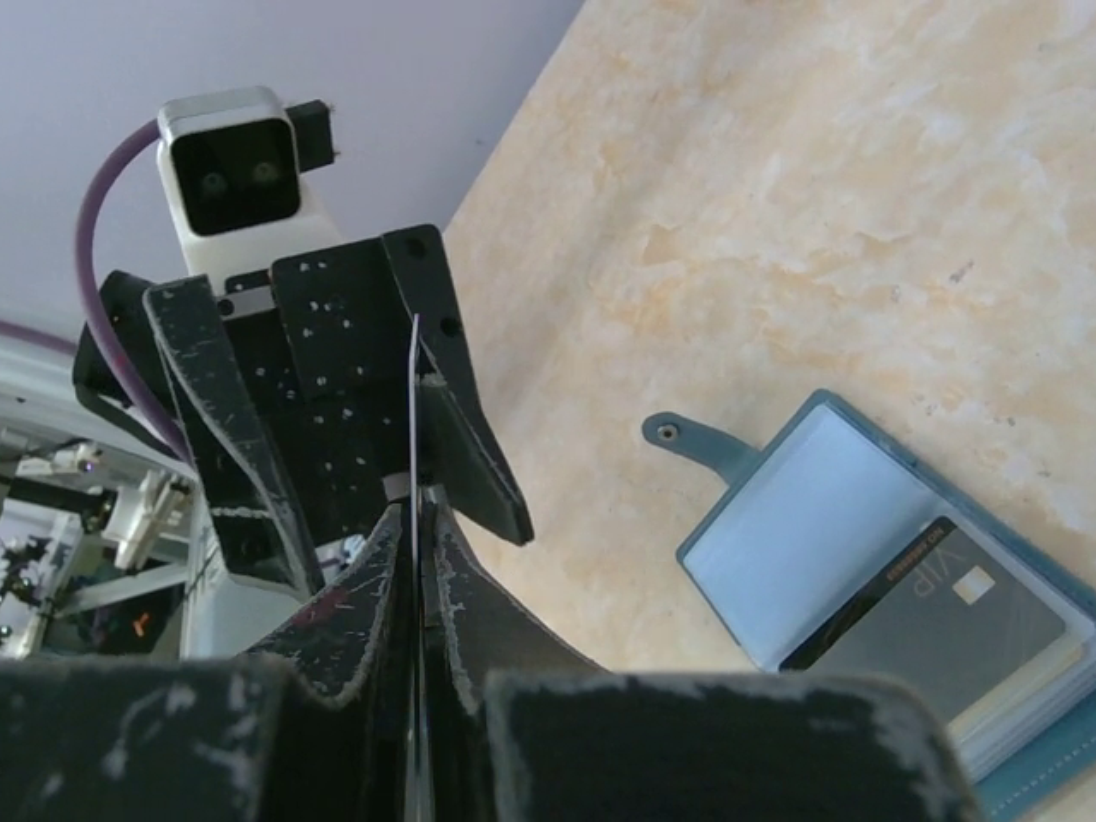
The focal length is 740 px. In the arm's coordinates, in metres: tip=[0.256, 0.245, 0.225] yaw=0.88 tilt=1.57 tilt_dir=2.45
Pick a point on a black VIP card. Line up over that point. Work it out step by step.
Black VIP card: at (944, 620)
Going straight down, the gripper lands at: (947, 719)
Offset right in the picture: about 0.018 m
Offset up in the picture: about 0.024 m
Picture right, in the arm's axes = (cos(yaw), sin(yaw)) = (cos(0.88), sin(0.88)) = (0.637, 0.771)
Picture up, in the arm's axes = (-sin(yaw), cos(yaw)) = (-0.771, 0.637)
Move = offset right * picture right + offset up * picture up = 0.018 * (0.637, 0.771) + 0.024 * (-0.771, 0.637) = (-0.007, 0.029) m
New position = tip + move = (0.256, 0.245) + (-0.007, 0.029) = (0.249, 0.274) m
Length of the move = sqrt((-0.007)^2 + 0.029^2) = 0.030 m
Lined up already (within 0.02 m)? 0.030 >= 0.02, so no
